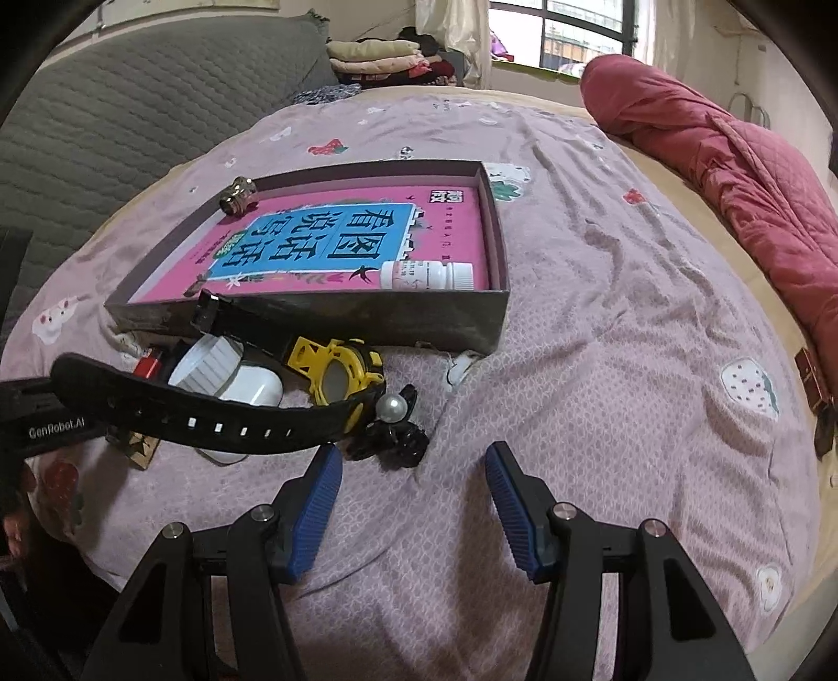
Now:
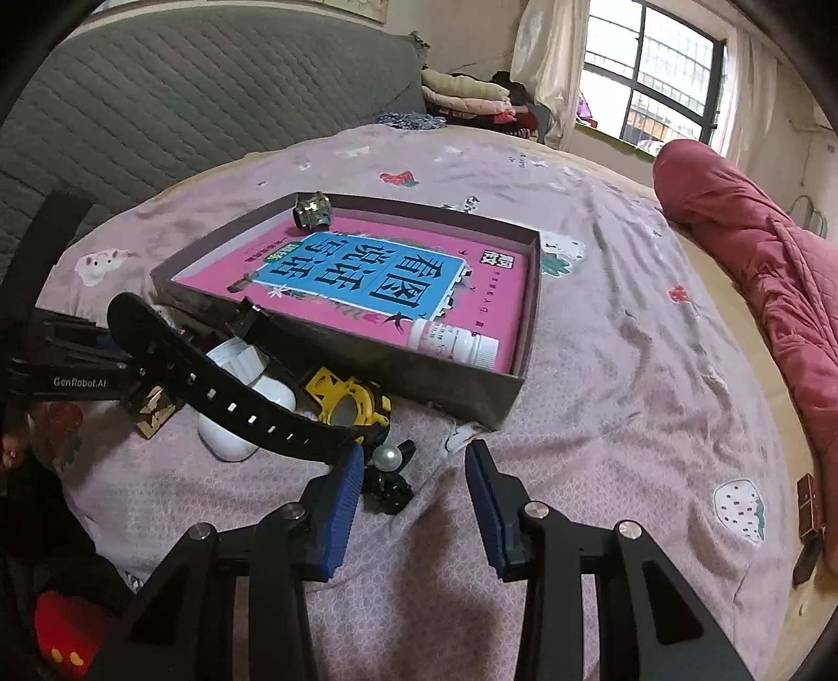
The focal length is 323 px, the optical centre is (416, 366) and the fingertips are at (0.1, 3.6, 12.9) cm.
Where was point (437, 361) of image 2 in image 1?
[415, 296]
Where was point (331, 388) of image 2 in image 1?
[314, 357]
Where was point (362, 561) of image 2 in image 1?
[398, 523]
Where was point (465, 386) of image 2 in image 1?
[450, 317]
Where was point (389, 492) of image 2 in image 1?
[404, 442]
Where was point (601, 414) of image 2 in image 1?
[590, 318]
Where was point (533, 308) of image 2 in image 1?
[496, 229]
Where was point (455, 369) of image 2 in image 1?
[436, 301]
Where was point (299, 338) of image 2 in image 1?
[268, 315]
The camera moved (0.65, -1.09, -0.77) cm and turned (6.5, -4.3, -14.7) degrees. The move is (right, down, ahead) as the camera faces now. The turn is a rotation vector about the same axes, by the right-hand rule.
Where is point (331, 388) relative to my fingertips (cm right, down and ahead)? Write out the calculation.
Match in image 1: (314, 357)
Lens distortion: too large to triangulate
Depth ≈ 16.8 cm
Right of the camera = (x - centre x) · depth / focal length = (331 - 416) · 16.8 / 323 = -4.4 cm
Down from the camera = (y - centre y) · depth / focal length = (388 - 366) · 16.8 / 323 = 1.1 cm
Offset = (right, down, depth) - fingertips = (-4.4, 1.1, 16.8) - (0.1, 3.6, 12.9) = (-4.5, -2.5, 3.9) cm
Between the fingers? no
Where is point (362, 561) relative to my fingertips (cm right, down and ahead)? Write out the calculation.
Match in image 1: (398, 523)
Lens distortion: too large to triangulate
Depth ≈ 11.6 cm
Right of the camera ≈ -2.2 cm
Down from the camera ≈ 8.2 cm
Offset = (right, down, depth) - fingertips = (-2.2, 8.2, 11.6) - (0.1, 3.6, 12.9) = (-2.3, 4.6, -1.3) cm
Between the fingers? no
